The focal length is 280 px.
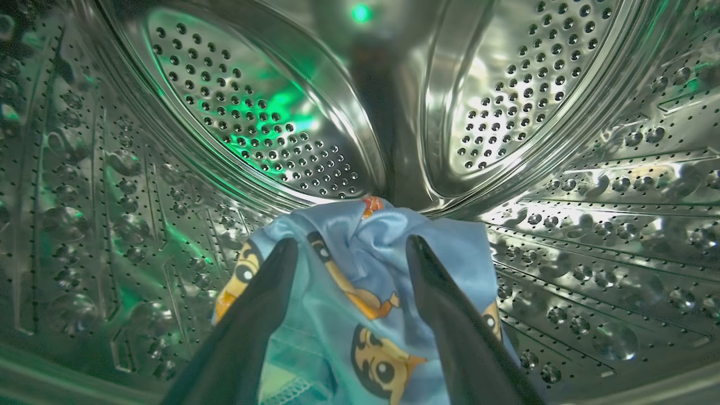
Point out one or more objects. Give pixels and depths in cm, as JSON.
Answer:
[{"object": "drum", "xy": [253, 123], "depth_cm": 32.9}]

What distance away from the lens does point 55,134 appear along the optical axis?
7.15 inches

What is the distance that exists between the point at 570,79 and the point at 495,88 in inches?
2.87

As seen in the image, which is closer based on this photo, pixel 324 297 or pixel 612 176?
pixel 324 297

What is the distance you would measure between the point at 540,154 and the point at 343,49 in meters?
0.24

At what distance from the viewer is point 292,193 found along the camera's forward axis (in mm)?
379

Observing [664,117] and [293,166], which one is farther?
[293,166]

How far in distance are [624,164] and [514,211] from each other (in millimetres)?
109

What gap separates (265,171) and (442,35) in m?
0.26

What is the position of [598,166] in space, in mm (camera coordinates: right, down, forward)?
(230, -29, 259)

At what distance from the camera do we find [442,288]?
7.8 cm

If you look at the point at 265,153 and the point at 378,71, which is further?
the point at 265,153

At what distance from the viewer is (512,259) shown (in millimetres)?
294

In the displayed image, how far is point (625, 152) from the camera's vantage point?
0.24m

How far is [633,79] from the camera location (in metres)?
0.24

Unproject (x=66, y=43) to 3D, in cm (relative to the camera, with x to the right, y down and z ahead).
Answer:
(-23.7, -12.3, 20.3)

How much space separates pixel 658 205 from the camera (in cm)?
21.0

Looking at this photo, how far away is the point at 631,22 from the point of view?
0.23m
